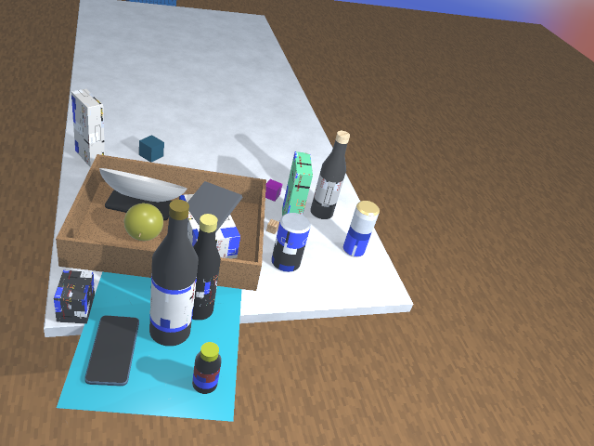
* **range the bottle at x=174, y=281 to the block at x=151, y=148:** 0.6 meters.
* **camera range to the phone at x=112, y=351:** 1.0 meters.
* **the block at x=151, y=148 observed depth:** 1.4 meters.
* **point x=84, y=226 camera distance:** 1.2 meters.
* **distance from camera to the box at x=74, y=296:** 1.0 meters.
